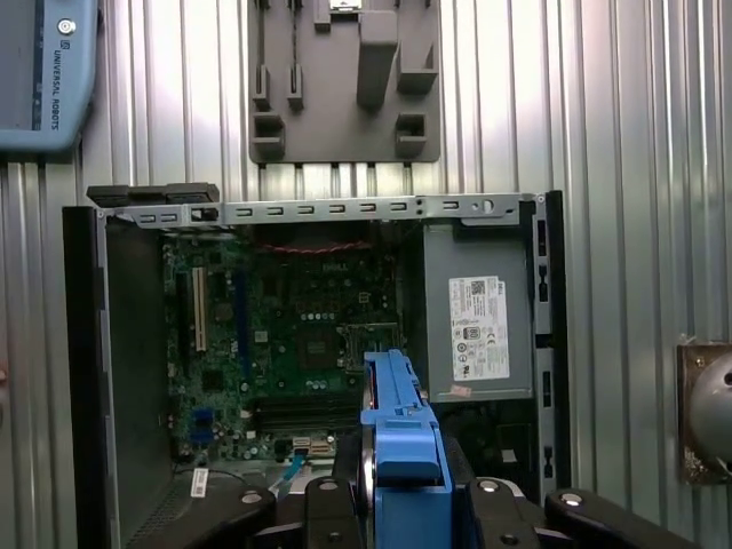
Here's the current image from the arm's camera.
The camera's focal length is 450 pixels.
What's the distance to point x=467, y=130 from the camera position in millimeters? Roughly is fine. Digits only.

498

What's the camera's distance to point x=582, y=64 in millimeters? Roughly is fine. Digits only.

503

camera to point x=169, y=80 distance pls
Measure in millimeters. Roughly is fine. Digits only.

486

How far apart are point x=169, y=80 and point x=29, y=278 in real space, point to point in millimeters? Roughly is fine. Digits only.

263

camera to point x=627, y=462 distance pls
Measure in millimeters. Roughly is fine. Digits only.

503

In this picture, how far from the camera is point x=29, y=278 in millimeters? Roughly is fine. Digits only.

484

Looking at this photo, what's the depth of point x=296, y=196 in millimeters? Roughly is fine. Digits only.

490

